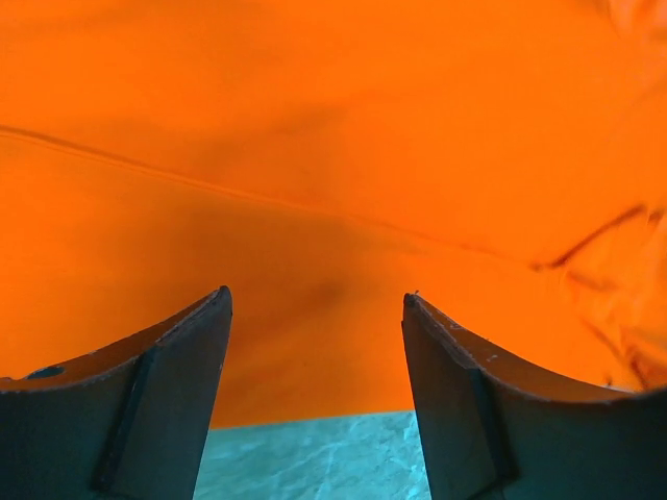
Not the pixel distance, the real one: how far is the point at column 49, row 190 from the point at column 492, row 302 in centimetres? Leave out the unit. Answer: 26.7
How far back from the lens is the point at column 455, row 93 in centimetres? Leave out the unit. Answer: 25.4
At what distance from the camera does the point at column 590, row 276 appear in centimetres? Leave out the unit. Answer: 34.2
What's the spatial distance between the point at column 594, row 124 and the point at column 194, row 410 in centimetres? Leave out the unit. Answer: 35.7
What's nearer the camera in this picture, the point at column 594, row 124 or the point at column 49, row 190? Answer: point at column 49, row 190
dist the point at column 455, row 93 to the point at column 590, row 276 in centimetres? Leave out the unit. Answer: 20.5
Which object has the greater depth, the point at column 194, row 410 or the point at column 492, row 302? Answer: point at column 492, row 302
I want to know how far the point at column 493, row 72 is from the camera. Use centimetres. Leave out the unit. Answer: 26.7
